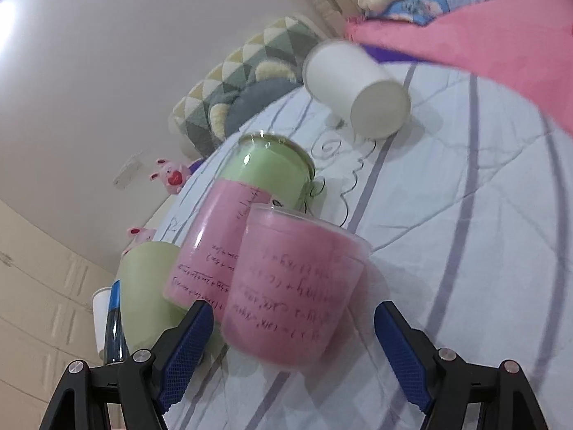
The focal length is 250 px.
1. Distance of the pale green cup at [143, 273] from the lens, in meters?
Approx. 0.180 meters.
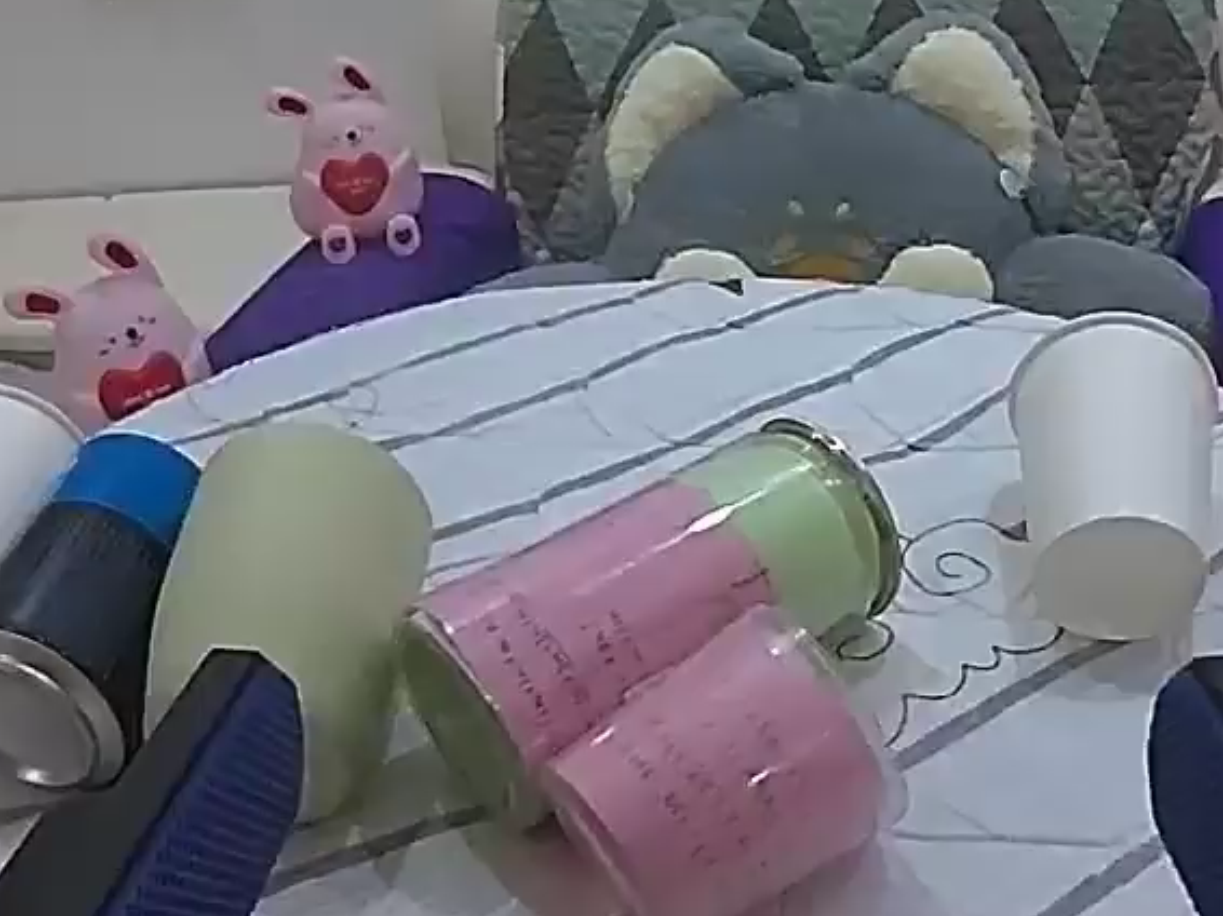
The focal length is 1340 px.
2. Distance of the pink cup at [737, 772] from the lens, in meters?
Approx. 0.280 meters.
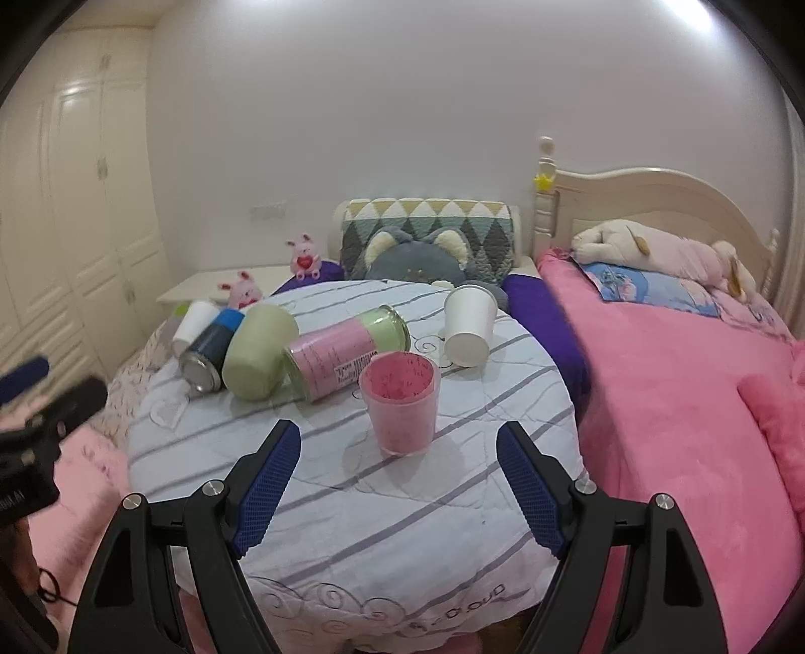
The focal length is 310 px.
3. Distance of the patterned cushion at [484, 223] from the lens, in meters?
Approx. 1.037 meters.
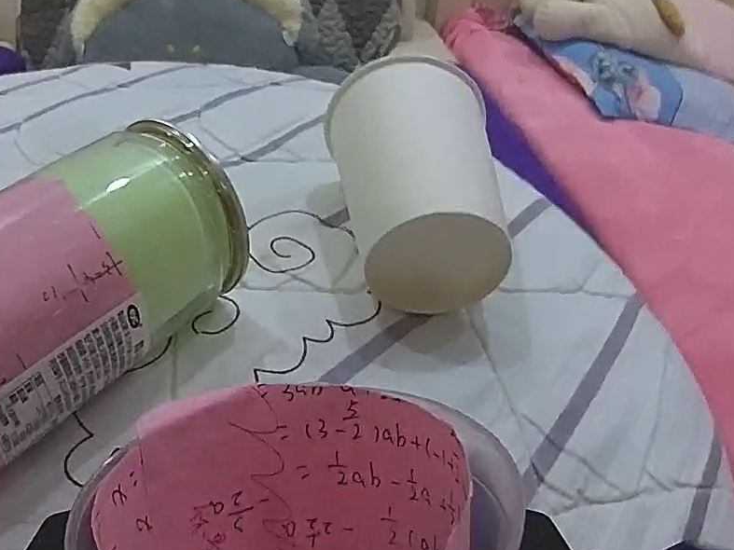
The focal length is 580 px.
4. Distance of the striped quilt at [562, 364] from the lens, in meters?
Approx. 0.189 meters.
